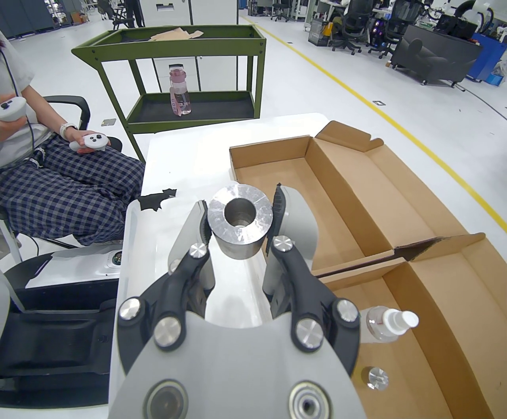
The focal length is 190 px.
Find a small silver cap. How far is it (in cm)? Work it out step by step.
Position in the image: (376, 377)
Edges: (377, 389), (378, 367)
Span in pixels = √((378 - 377)² + (389 - 367)²) = 22 px
Real span ≈ 2.4 cm
Distance from the camera = focal length · real span / span in pixels = 190 · 2.4 / 22 = 20.7 cm
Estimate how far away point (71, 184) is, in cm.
53.2
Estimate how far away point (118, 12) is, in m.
3.705
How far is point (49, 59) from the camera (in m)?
2.822
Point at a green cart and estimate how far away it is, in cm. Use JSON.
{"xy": [180, 50], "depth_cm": 65.4}
